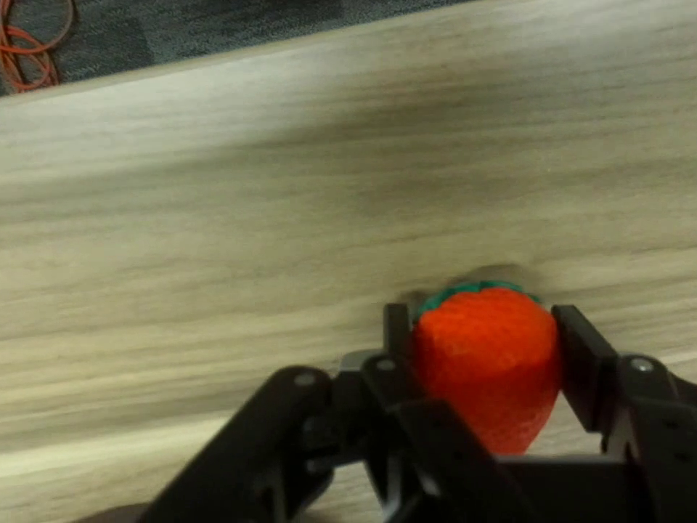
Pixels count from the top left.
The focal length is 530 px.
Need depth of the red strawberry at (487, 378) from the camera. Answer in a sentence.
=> The distance between the lens and the red strawberry at (487, 378) is 14.1 cm.
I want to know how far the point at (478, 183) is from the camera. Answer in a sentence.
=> The point at (478, 183) is at a depth of 16.5 cm.
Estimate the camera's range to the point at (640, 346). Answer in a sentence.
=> The distance from the camera to the point at (640, 346) is 18.3 cm.
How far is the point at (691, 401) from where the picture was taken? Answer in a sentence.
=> The camera's distance to the point at (691, 401) comes out to 11.5 cm.
